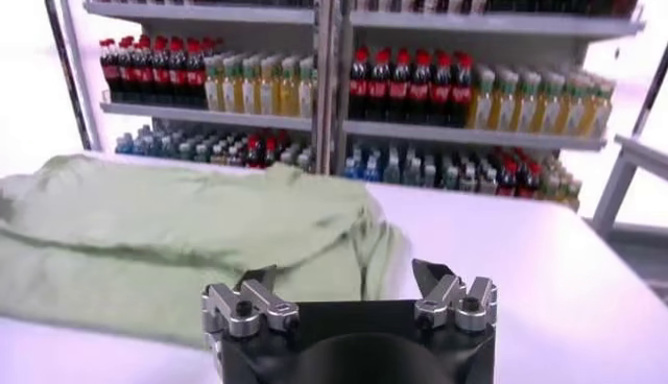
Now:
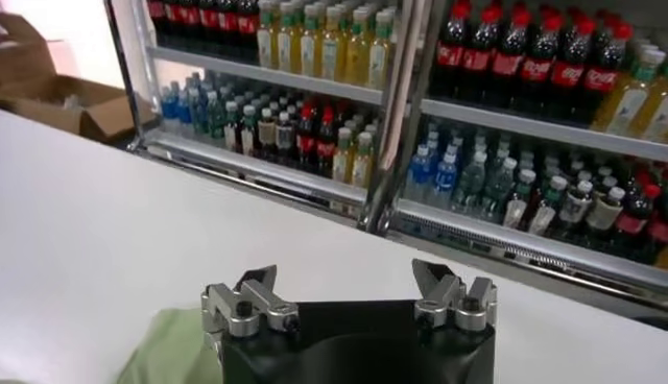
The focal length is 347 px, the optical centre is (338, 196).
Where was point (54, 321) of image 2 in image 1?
[138, 221]
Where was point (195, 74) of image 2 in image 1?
[146, 126]
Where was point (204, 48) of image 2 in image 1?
[157, 100]
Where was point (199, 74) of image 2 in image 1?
[149, 126]
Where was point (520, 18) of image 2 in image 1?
[402, 58]
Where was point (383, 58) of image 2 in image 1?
[309, 94]
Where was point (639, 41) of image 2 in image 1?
[480, 67]
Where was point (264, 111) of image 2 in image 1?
[215, 147]
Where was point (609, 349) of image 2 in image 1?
[443, 203]
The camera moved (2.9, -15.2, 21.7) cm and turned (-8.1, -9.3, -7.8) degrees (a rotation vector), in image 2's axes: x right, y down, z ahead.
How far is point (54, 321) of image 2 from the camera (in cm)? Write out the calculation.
Match in image 1: (138, 221)
Lens distortion: small
Without the rotation = (138, 221) rotated by (8.1, 9.3, 7.8) degrees = (208, 150)
Shift in y = 150 - 321 = -171 px
Pixels from centre = 150 - 196 = -46 px
Depth = (focal length * move down - pixels from centre * move ahead) / shift = (347 * (-15.2) - (-46) * 21.7) / (-171) = (-5274.4 - (-998.2)) / (-171) = -4276.2 / (-171) = 25.0 cm
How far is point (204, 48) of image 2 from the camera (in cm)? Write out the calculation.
Match in image 1: (157, 100)
Lens distortion: small
Without the rotation = (157, 100) rotated by (8.1, 9.3, 7.8) degrees = (233, 33)
Shift in x = 233 - 204 = 29 px
Pixels from centre = 233 - 338 = -105 px
Depth = (focal length * move right - pixels from centre * move ahead) / shift = (347 * 2.9 - (-105) * 21.7) / 29 = (1006.3 - (-2278.5)) / 29 = 3284.8 / 29 = 113.3 cm
